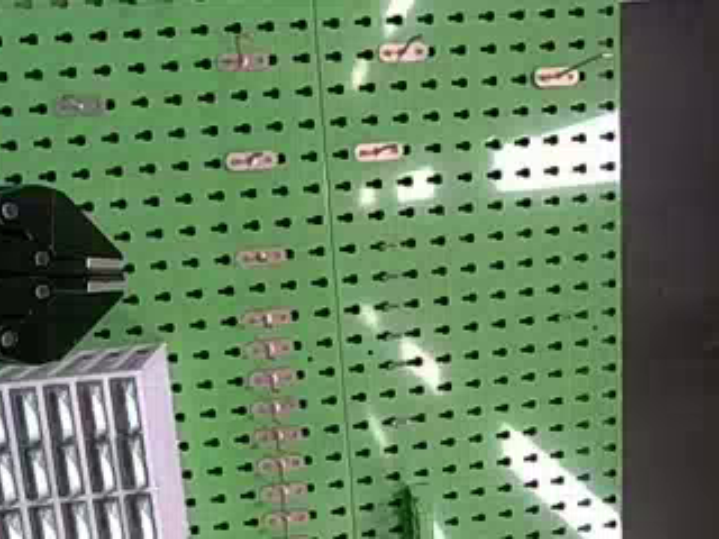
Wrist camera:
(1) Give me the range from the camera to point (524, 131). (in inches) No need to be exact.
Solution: Roughly 32 in
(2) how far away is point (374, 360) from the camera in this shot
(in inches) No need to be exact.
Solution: Roughly 32 in
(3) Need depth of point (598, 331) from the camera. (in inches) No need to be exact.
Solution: Roughly 35 in
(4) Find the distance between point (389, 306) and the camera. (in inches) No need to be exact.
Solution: Roughly 32 in
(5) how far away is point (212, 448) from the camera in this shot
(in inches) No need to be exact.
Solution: Roughly 31 in
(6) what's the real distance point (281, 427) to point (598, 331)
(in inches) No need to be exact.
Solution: Roughly 22 in
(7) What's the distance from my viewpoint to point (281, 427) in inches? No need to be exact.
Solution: Roughly 31 in
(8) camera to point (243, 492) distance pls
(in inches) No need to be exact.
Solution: Roughly 31 in
